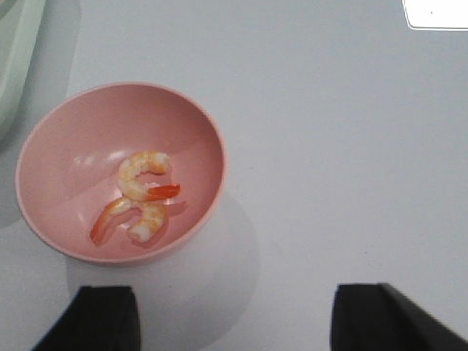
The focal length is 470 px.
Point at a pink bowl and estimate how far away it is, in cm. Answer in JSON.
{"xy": [73, 152], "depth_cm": 34.3}
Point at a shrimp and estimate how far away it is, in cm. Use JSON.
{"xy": [144, 161], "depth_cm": 35.7}
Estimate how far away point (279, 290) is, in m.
0.332
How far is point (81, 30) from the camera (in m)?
0.444
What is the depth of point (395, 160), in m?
0.380
